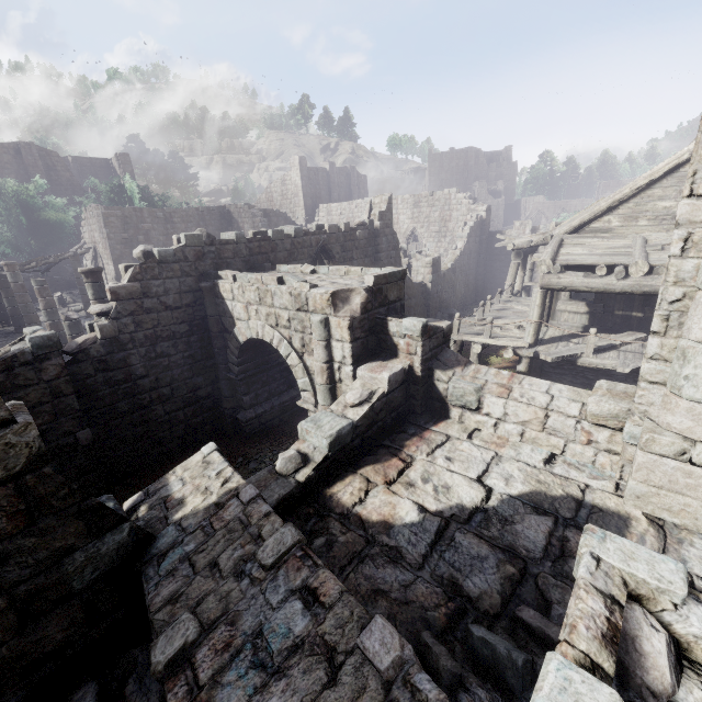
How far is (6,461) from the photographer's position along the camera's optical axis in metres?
2.80

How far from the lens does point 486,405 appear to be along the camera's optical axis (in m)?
6.75

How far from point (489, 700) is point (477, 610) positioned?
3.57 ft

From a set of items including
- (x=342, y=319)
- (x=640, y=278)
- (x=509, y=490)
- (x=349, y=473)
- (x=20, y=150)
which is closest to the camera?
(x=509, y=490)

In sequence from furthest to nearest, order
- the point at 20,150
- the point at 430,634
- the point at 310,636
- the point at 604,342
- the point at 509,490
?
the point at 20,150 > the point at 604,342 > the point at 509,490 > the point at 430,634 > the point at 310,636

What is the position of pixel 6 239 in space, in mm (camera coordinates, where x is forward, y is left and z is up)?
(29000, 28502, 9198)

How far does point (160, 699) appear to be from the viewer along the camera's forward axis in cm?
325

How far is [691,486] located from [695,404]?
105 cm

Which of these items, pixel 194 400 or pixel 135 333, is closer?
pixel 135 333

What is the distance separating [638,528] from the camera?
462cm

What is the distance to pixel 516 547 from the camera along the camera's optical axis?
445 centimetres

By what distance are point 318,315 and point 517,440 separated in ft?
14.9

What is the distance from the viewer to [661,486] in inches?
181

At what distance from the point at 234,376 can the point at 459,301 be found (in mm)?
20840

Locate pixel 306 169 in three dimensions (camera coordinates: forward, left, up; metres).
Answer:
(38.06, 4.82, 19.69)

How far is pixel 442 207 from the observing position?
2955 centimetres

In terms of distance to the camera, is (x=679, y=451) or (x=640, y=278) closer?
(x=679, y=451)

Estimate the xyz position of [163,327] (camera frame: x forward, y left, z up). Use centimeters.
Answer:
(952, 507, 64)

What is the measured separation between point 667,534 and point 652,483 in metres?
0.63

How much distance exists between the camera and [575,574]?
2176 mm

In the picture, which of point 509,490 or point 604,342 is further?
point 604,342

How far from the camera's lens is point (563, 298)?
12227 millimetres

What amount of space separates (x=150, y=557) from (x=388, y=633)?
2.78 m
